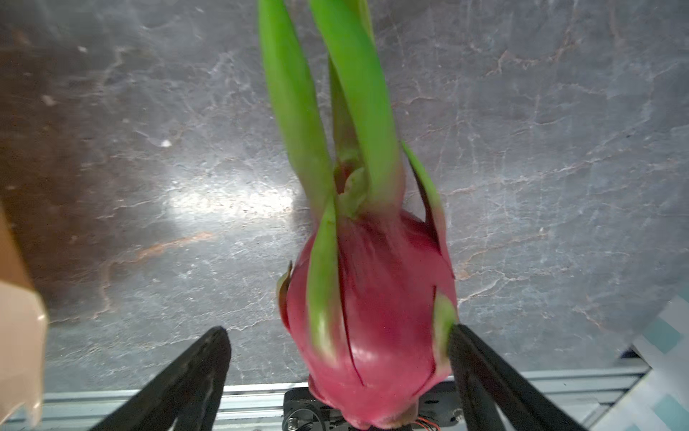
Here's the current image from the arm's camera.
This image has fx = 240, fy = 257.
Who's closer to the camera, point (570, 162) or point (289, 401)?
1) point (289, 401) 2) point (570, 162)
2
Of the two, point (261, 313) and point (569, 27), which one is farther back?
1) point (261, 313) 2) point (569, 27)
1
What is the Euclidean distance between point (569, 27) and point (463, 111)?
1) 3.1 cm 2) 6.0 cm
2
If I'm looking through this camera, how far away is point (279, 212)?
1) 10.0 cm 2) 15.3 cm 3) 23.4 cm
2
